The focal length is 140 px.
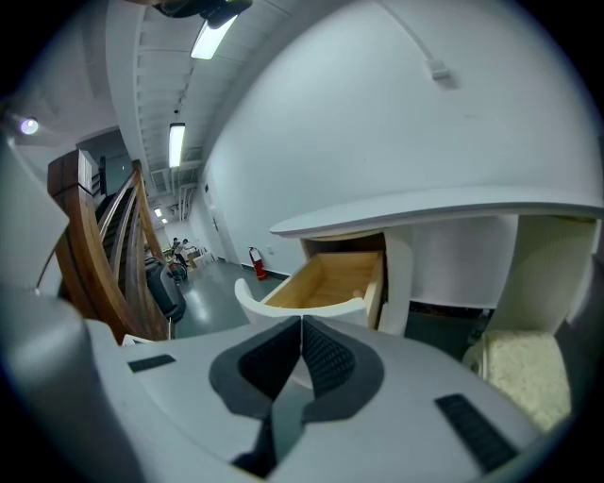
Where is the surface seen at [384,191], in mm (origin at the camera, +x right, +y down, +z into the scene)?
(437, -276, 679)

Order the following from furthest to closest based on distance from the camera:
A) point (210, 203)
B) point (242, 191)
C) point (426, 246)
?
point (210, 203), point (242, 191), point (426, 246)

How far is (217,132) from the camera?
1623 mm

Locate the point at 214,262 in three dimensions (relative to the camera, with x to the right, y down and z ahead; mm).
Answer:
(-2650, 612, 3852)

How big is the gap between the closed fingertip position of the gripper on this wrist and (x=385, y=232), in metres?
0.29

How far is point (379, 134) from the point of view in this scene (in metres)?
0.58

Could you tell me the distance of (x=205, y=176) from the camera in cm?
250.5

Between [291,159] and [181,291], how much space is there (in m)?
3.07

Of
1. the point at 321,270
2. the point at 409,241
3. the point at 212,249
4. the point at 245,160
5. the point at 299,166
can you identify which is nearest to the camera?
the point at 409,241

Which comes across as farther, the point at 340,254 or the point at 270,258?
the point at 270,258

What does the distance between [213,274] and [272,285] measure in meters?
2.00

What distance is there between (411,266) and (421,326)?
666mm

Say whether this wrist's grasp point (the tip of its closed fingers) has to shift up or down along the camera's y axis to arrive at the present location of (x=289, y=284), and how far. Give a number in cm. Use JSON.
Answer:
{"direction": "down", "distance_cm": 5.4}

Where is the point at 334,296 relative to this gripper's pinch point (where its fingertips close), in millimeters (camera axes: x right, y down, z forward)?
(98, 105, 287)

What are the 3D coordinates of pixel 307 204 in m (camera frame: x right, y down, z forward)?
(0.031, -0.292, 1.067)

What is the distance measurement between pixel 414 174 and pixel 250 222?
1724 mm

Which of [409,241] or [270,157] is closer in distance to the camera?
[409,241]

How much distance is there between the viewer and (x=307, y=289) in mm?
403

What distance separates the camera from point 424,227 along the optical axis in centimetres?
60.2

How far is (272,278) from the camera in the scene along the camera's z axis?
1.86 m

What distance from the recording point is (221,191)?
2.12m

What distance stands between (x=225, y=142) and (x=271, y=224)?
1387 mm

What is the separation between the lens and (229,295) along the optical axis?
5.745 ft

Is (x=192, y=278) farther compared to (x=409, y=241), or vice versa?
(x=192, y=278)

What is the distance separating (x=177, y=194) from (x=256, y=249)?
385.7cm

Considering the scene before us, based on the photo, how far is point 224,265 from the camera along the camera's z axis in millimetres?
3274

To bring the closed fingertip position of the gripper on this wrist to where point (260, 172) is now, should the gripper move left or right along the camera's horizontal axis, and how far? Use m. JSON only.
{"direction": "left", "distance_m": 0.407}
